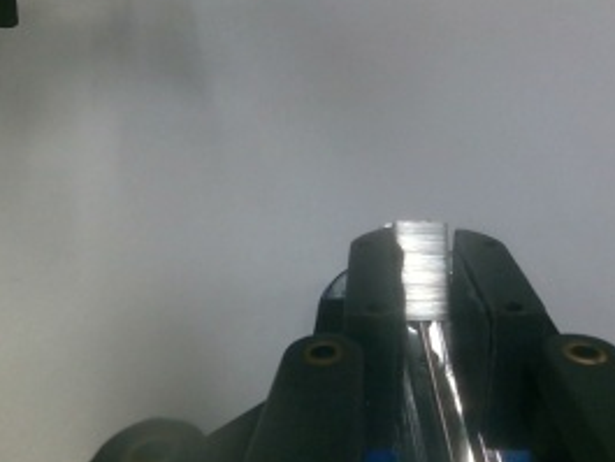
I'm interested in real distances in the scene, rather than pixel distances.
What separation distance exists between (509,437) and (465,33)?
0.222 metres

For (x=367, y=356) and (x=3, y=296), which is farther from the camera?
(x=3, y=296)

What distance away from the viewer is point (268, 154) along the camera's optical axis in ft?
0.707

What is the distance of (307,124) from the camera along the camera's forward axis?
0.223 metres

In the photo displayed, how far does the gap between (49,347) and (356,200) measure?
0.381 ft

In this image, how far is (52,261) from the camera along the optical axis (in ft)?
0.654

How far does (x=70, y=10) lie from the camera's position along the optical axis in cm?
29.6

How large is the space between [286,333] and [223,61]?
0.149 m

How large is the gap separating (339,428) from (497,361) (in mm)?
29

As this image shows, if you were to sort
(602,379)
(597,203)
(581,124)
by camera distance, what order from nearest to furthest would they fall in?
1. (602,379)
2. (597,203)
3. (581,124)

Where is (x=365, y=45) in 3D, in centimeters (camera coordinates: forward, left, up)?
(24.9, -2.9, 9.2)

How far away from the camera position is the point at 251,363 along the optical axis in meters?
0.164

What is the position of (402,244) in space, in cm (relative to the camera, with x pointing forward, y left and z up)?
(9.4, -1.8, -0.3)

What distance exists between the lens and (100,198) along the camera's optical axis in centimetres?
21.4

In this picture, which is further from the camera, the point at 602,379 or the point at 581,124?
the point at 581,124

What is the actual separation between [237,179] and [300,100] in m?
0.051

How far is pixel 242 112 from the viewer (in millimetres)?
232

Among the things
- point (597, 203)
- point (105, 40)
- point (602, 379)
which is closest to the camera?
point (602, 379)

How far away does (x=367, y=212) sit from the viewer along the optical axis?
7.52 inches

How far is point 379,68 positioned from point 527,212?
0.103 metres

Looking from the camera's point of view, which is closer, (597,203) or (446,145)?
(597,203)

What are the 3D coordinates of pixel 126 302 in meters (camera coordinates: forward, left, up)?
(0.184, 0.062, -0.025)

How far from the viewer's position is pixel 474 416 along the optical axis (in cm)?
7.5
